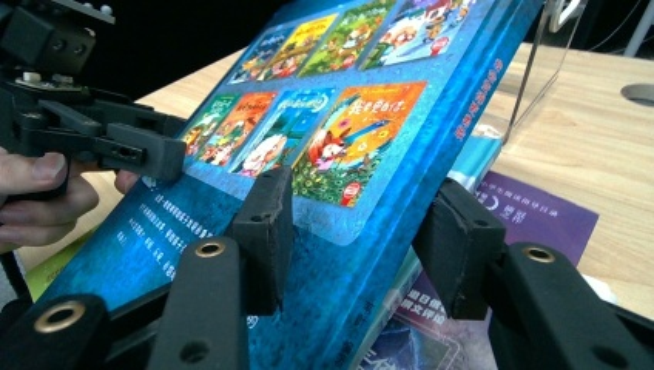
the surface at (250,247) ↔ the purple book at pixel (532,211) distance - 18.9 centimeters.
depth reading for the purple book at pixel (532,211) - 19.9 centimeters.
camera depth of the surface at (326,90) - 15.5 centimeters.
the surface at (275,39) farther than the surface at (235,250) by - 16.8 centimeters.
